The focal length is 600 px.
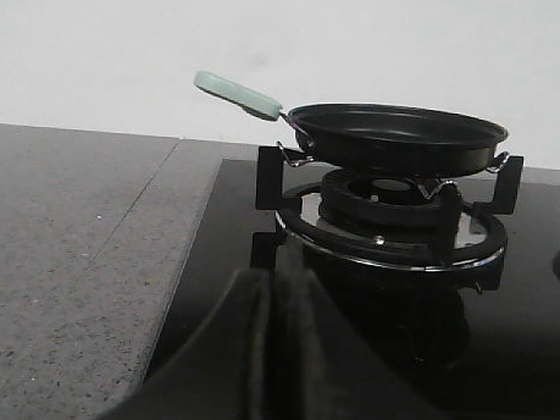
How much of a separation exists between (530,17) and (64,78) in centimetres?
55.7

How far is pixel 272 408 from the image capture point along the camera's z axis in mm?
100

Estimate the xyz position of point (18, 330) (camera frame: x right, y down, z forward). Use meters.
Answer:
(-0.133, 0.061, 0.311)

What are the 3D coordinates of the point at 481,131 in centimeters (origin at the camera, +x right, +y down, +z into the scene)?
(15.4, -6.0, 45.7)

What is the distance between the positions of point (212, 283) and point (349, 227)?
11.8cm

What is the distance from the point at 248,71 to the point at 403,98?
7.55 inches

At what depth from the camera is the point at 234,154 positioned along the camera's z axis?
688mm

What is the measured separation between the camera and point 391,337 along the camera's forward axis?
0.33 m

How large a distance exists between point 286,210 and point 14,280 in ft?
0.64

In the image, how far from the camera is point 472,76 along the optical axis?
715mm

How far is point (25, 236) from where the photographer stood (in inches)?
16.64

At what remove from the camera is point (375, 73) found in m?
0.71

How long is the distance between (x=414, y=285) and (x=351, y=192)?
0.09 m

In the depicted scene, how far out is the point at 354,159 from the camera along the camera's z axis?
15.02 inches

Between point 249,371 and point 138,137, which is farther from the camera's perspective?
point 138,137

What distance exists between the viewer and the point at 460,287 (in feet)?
1.28

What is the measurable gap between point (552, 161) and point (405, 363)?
544 mm

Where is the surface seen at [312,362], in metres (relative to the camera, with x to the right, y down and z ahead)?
(0.005, 0.021, 0.086)

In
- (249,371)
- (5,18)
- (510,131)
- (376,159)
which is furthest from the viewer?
(510,131)

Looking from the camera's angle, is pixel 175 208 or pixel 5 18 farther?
pixel 5 18

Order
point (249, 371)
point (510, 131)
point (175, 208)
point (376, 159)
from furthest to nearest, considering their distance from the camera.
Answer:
1. point (510, 131)
2. point (175, 208)
3. point (376, 159)
4. point (249, 371)

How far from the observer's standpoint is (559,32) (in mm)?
698

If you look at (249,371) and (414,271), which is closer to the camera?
(249,371)
